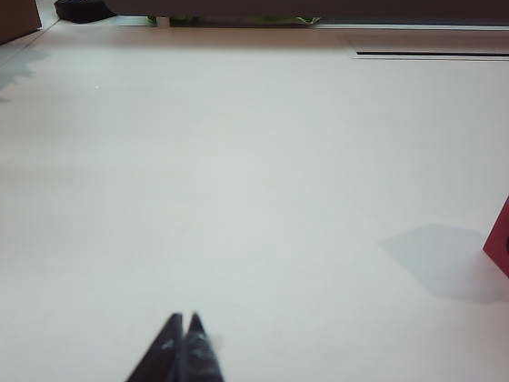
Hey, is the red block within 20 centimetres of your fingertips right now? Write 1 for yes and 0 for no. 0
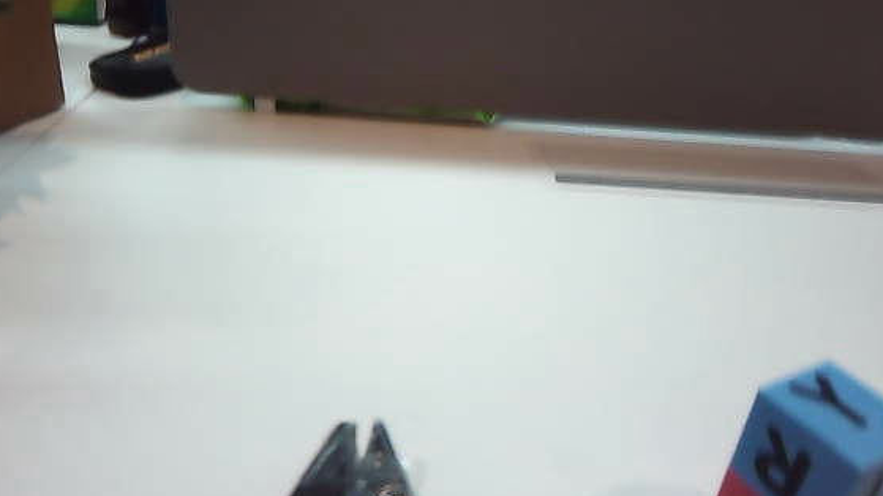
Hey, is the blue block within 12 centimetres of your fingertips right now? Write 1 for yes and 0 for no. 0
